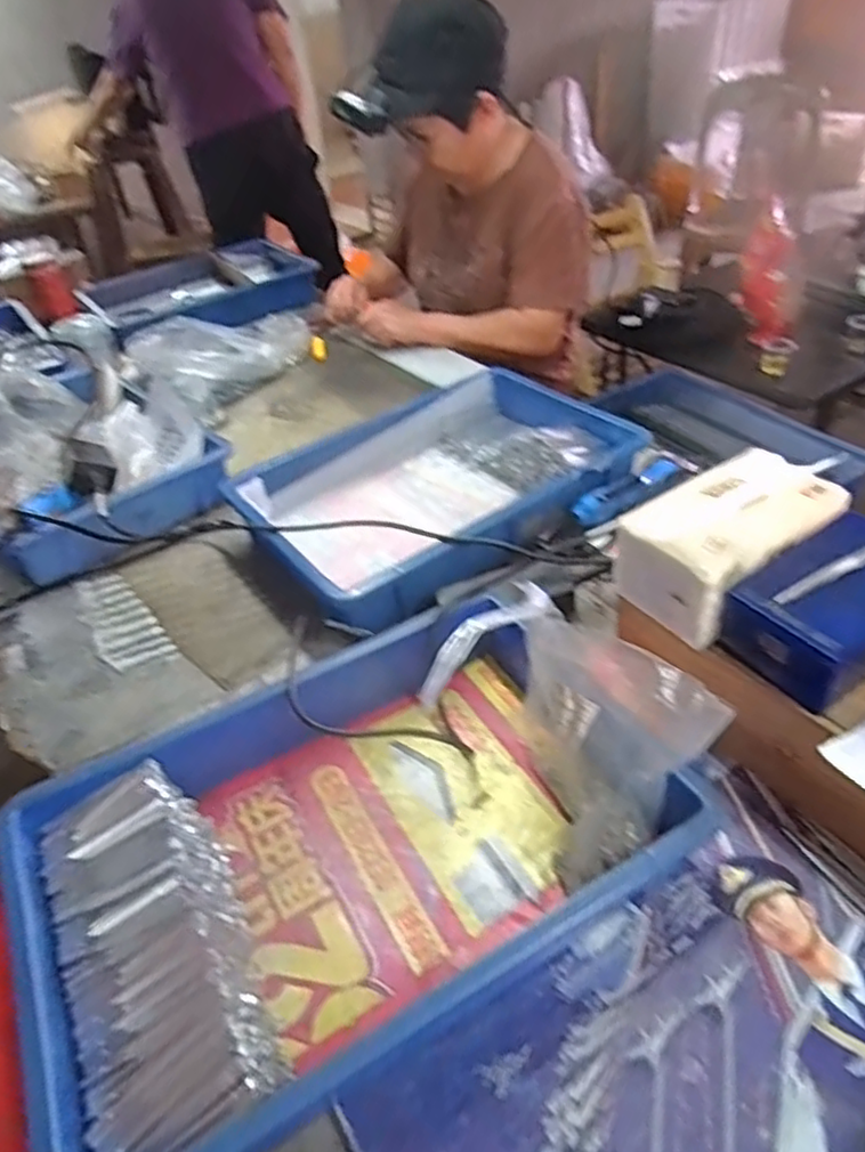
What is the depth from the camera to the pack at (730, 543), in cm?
58.6
